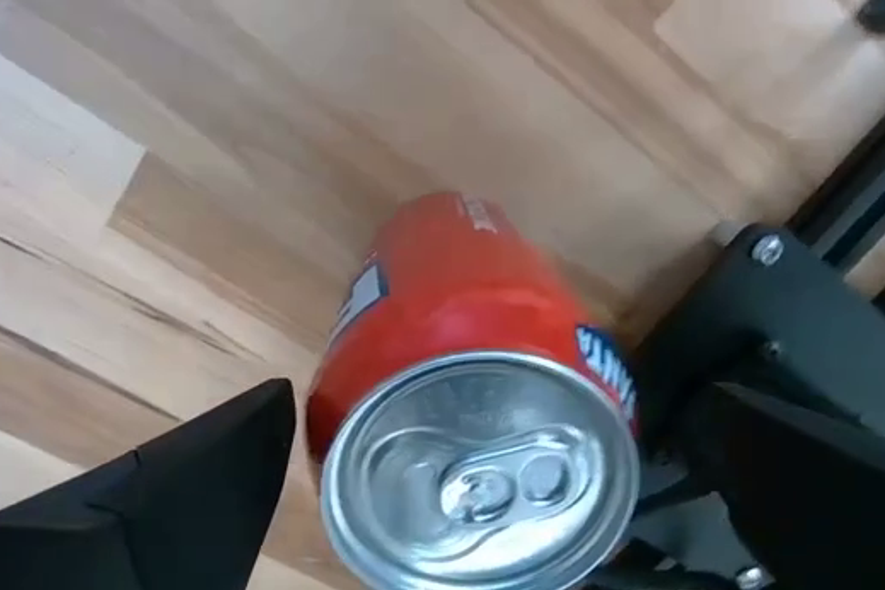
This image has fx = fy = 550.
Is the list [the silver pull-tab lid at x=478, y=452, the black frame bracket at x=836, y=369] already sorted by image x from largest to smallest, with x growing rightward?
(A) yes
(B) no
B
If the camera photo were rotated 180 degrees, which side of the silver pull-tab lid at x=478, y=452 would the black frame bracket at x=836, y=369 appear on: right or left?
(A) right
(B) left
B
